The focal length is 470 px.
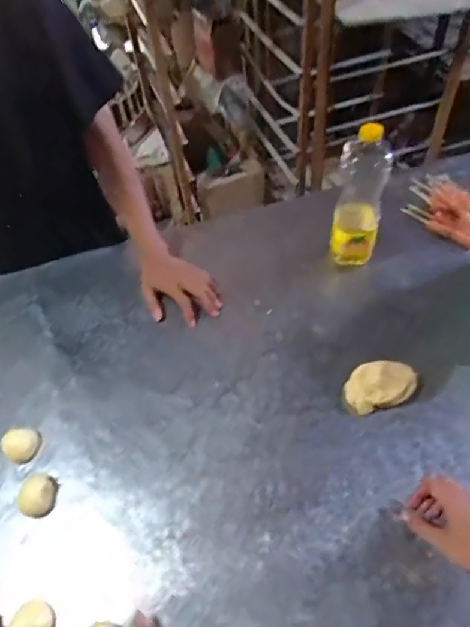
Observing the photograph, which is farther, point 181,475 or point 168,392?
point 168,392

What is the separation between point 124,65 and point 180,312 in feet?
3.35

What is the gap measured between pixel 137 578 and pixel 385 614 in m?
0.31

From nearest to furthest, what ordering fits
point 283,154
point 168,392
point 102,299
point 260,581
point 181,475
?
point 260,581
point 181,475
point 168,392
point 102,299
point 283,154

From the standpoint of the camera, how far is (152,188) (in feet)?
6.02

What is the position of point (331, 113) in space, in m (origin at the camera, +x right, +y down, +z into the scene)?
(0.415, -0.858, 2.012)

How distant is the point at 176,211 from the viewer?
1.81 m

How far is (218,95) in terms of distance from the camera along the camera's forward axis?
201.5cm

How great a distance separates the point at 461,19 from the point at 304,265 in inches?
45.17

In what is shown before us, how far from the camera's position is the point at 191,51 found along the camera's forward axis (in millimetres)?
1900

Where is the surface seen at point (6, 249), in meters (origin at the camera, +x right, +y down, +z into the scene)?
(-0.442, -0.123, 0.905)

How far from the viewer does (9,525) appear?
637 mm

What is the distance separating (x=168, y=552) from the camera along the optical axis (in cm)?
60.5

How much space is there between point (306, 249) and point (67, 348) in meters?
0.47

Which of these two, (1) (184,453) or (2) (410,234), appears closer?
(1) (184,453)

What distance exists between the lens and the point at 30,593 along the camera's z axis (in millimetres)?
596

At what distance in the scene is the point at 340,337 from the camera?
0.78 metres

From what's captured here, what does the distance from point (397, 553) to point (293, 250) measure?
0.52 metres

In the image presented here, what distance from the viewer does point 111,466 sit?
681mm

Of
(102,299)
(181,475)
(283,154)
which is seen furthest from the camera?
(283,154)

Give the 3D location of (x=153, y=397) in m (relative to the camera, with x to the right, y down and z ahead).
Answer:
(-0.129, 0.134, 0.747)

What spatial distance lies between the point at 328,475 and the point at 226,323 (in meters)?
0.30
